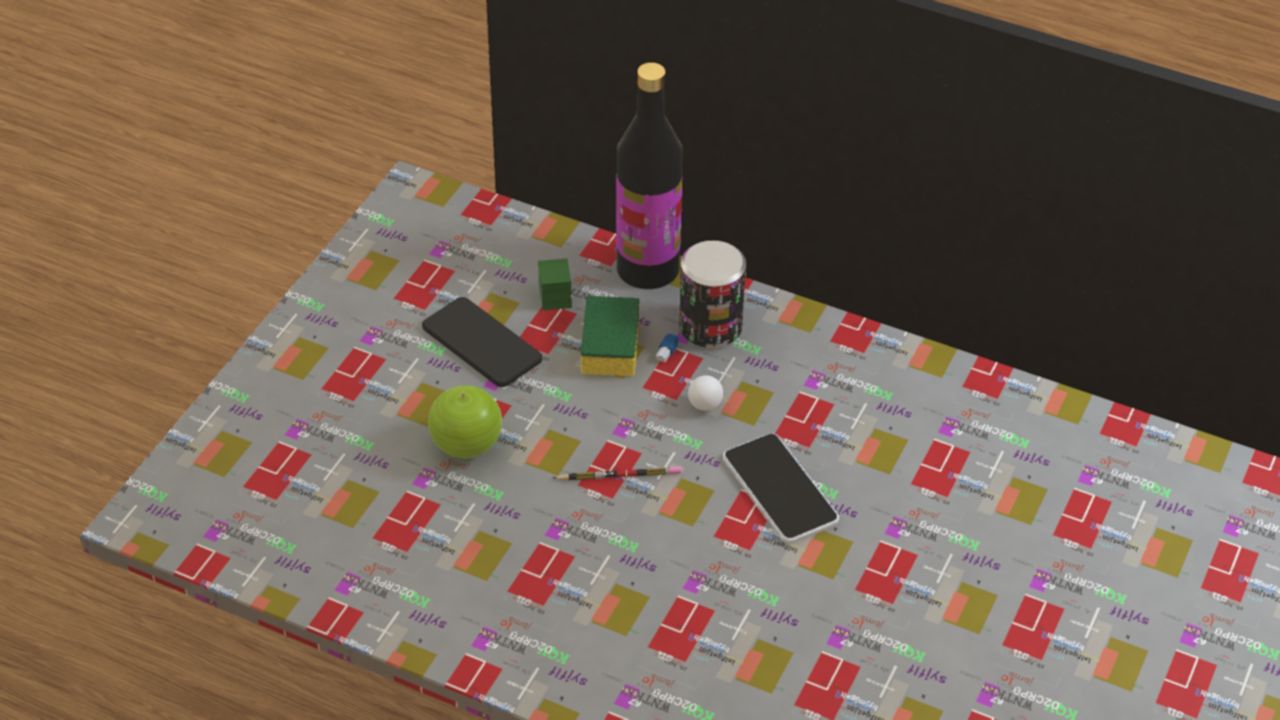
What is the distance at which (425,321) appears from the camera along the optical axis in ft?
8.69

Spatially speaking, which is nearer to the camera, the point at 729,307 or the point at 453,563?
the point at 453,563

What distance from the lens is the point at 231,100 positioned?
413.3cm

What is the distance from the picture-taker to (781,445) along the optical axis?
251.8 cm

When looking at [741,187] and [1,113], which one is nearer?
[741,187]

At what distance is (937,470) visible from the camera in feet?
8.22

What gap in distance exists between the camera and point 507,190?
3.20 m

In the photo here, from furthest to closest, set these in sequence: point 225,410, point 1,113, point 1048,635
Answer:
1. point 1,113
2. point 225,410
3. point 1048,635

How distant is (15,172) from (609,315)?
176.1cm

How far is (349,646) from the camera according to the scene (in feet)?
7.65

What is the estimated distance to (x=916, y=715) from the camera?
7.474 feet

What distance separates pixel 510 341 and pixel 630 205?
210 mm

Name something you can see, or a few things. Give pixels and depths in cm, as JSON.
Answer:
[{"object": "bottle", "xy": [649, 190], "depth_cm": 258.6}, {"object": "ball", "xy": [705, 393], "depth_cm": 253.6}]

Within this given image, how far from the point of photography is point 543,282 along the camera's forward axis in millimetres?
2644

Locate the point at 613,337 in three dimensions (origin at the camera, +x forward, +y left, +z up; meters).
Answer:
(2.593, 0.030, 0.026)

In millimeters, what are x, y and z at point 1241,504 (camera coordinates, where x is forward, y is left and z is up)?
(2475, -658, -158)

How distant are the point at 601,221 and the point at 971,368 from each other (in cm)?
72.4

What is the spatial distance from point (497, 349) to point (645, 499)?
0.912ft
